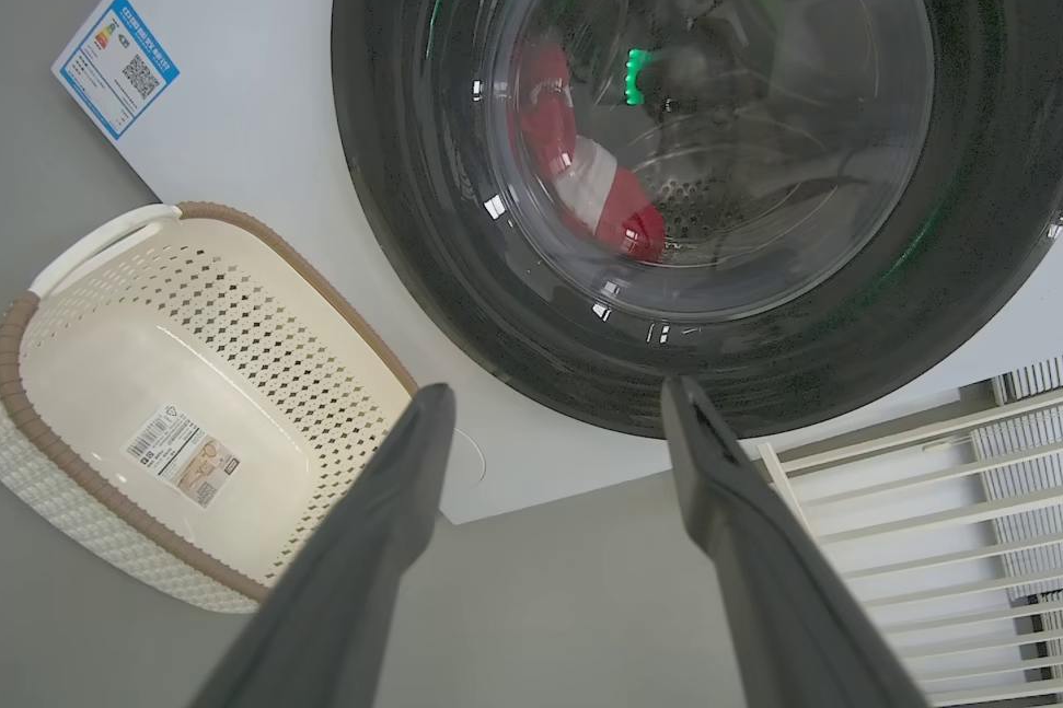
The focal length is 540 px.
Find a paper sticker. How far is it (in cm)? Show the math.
Pixel: (119, 71)
Edge pixels: (86, 35), (153, 99)
Size in pixels = √((153 - 86)² + (99 - 35)²) = 93 px
Physical size ≈ 7.1 cm
Distance = focal length · physical size / size in pixels = 540 · 7.1 / 93 = 41.2 cm
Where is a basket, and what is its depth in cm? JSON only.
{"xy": [193, 392], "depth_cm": 45.5}
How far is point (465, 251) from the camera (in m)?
0.40
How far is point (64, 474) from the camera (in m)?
0.27
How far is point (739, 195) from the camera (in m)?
0.45
